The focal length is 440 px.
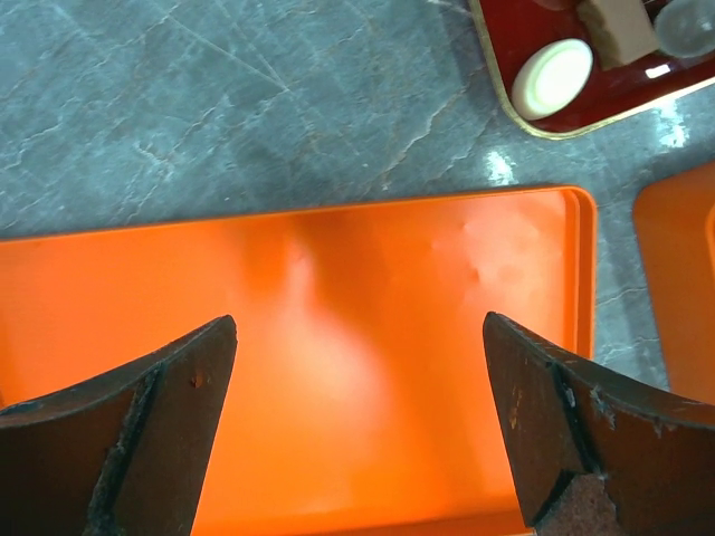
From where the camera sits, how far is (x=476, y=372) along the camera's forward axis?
243mm

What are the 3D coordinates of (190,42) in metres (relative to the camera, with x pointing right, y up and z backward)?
(-0.079, 0.104, -0.199)

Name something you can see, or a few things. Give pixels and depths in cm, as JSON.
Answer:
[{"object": "orange lid", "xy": [335, 279], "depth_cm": 22.7}]

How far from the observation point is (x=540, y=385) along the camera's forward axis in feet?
0.335

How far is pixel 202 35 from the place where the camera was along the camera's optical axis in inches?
7.80

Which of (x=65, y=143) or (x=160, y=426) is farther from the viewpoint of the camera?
(x=65, y=143)

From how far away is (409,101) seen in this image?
20.8 cm

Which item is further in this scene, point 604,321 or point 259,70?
point 604,321

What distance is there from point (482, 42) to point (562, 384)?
168 millimetres

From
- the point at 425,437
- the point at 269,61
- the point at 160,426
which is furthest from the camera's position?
the point at 425,437

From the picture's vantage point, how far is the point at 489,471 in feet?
0.849

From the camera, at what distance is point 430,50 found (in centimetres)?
20.3

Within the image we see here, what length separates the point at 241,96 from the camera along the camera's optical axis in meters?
0.205

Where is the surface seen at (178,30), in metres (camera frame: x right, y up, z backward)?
(-0.085, 0.109, -0.197)

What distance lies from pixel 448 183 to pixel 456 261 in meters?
0.040

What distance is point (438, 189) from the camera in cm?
21.9

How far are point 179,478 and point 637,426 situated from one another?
9.7cm

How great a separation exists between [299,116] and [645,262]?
0.193 meters
